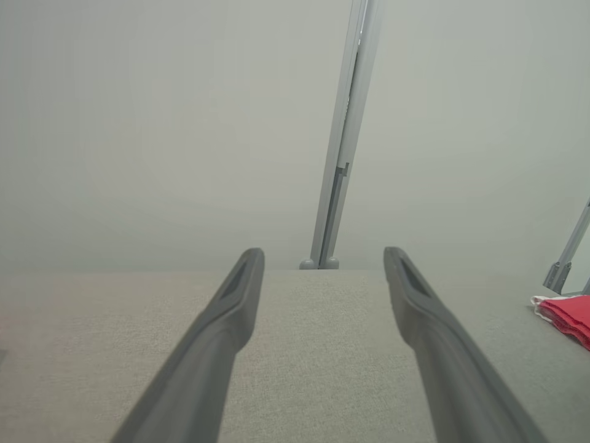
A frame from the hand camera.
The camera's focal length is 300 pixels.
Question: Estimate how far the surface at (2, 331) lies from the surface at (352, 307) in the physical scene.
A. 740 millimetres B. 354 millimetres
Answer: B

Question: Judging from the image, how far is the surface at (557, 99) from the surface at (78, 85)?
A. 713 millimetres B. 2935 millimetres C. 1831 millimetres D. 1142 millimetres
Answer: D

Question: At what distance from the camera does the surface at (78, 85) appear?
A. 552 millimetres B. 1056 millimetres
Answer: A

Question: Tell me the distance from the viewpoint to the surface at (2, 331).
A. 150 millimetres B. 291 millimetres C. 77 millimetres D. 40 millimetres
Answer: B

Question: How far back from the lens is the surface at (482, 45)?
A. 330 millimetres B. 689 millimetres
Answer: B

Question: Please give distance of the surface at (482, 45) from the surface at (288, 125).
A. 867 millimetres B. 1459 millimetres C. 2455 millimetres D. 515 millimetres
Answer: D

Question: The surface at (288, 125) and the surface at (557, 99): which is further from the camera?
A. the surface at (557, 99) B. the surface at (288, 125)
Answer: A

